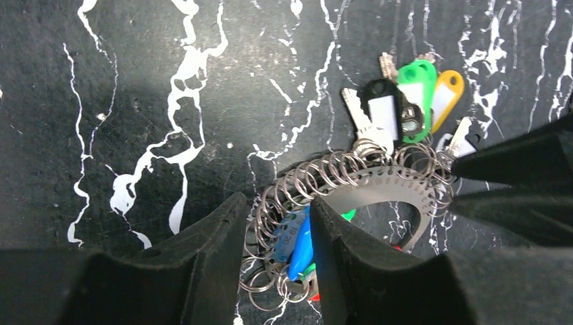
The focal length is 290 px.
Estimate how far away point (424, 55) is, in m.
0.19
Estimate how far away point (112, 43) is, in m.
0.13
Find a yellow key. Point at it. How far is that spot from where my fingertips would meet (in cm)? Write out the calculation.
Where the fingertips would meet: at (276, 200), depth ≈ 14.9 cm
Yellow key: at (450, 84), depth ≈ 19.8 cm
Ahead = object depth − fingertip depth = 19.8 − 14.9 = 4.9 cm
Right of the fingertips ≈ 11.8 cm
Down from the fingertips ≈ -7.3 cm
Straight-line distance = √(ahead² + right² + down²) = √(4.9² + 11.8² + (-7.3)²) = 14.7 cm
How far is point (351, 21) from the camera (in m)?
0.17
